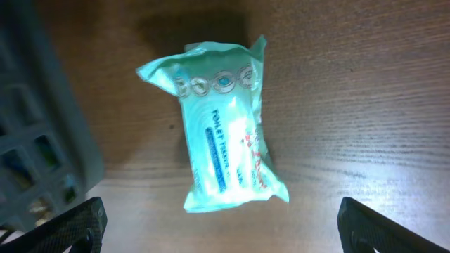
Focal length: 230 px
**Question:** Side offset from my fingertips to the package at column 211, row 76?
**Answer:** Left: 0.7 centimeters

